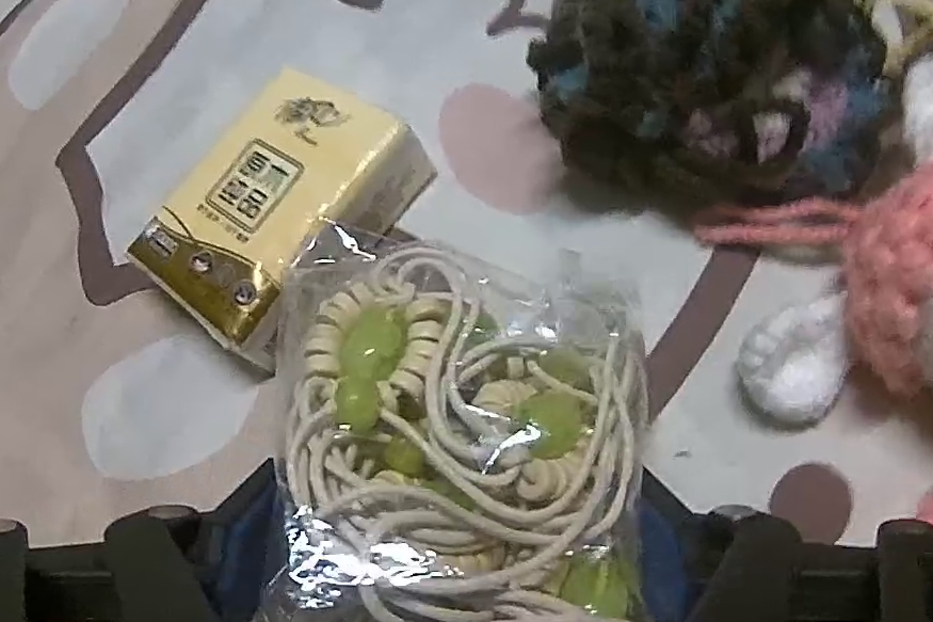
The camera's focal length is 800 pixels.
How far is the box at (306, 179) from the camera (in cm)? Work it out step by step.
Real size ≈ 7.2 cm
Endpoints: (192, 314), (370, 106)
Apparent size = √((370 - 192)² + (314 - 106)²) = 274 px
Distance from the camera = focal length × real size / apparent size = 800 × 7.2 / 274 = 21.0 cm
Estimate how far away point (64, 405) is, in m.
0.220
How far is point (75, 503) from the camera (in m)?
0.205
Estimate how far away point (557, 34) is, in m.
0.181
